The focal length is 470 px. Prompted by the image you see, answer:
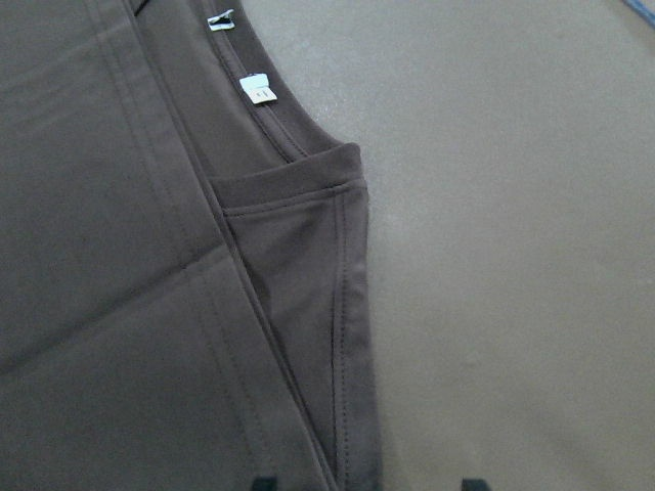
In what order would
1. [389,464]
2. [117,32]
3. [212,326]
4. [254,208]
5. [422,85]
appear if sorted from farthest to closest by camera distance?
1. [117,32]
2. [422,85]
3. [254,208]
4. [212,326]
5. [389,464]

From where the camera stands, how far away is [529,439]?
16.2 centimetres

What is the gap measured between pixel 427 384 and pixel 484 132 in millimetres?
115

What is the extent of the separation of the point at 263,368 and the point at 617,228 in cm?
15.1

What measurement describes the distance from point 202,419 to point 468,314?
10.7 centimetres

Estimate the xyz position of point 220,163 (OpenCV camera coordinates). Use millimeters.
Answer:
(-50, -37, 218)

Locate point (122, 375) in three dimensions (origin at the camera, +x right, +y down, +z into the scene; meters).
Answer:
(-0.079, 0.051, 0.181)

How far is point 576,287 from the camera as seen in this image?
0.182 m

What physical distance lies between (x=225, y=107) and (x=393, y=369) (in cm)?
14.6

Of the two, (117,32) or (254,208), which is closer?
(254,208)

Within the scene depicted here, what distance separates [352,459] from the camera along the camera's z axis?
16.2 centimetres

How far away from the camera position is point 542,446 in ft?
0.528

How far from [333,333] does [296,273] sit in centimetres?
2.9

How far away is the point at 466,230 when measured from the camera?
19.6cm

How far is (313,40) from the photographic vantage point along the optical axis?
24.7 centimetres

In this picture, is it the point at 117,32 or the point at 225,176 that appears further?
the point at 117,32

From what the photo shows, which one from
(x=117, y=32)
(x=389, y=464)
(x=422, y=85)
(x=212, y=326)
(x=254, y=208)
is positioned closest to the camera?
(x=389, y=464)

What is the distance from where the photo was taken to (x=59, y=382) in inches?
7.19

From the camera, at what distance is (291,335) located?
0.182 meters

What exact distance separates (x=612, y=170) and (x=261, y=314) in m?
0.160

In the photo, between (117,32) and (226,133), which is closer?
(226,133)

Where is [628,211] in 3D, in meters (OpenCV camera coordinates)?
(0.123, -0.013, 0.193)

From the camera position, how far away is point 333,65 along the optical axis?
0.784ft
